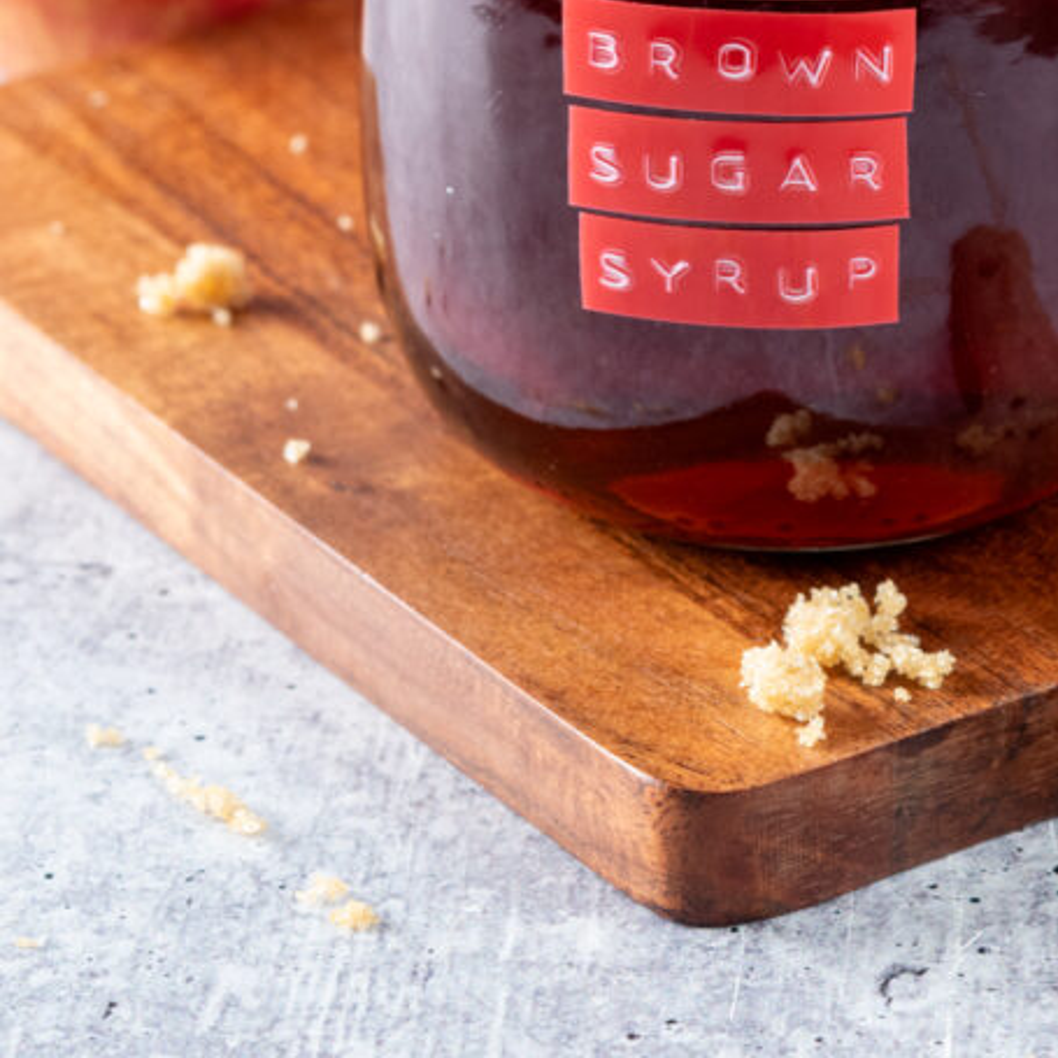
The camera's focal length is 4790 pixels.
How wide must the gripper open to fit around the brown sugar crumb at (835, 649)? Use a full sentence.
Answer:
The real-world width of the brown sugar crumb at (835, 649) is close to 1.6cm.
